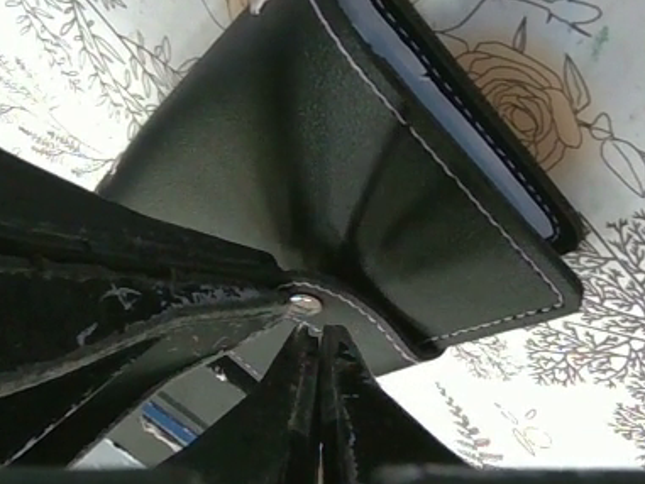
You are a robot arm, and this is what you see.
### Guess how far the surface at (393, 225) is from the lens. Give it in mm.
Its depth is about 139 mm.

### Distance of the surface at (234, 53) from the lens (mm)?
Approximately 135 mm.

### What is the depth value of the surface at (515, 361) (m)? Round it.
Looks like 0.17 m.

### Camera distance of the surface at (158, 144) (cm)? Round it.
Roughly 16 cm.

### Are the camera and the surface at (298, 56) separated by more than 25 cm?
Nope

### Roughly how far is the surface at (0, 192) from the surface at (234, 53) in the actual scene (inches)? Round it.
About 2 in.

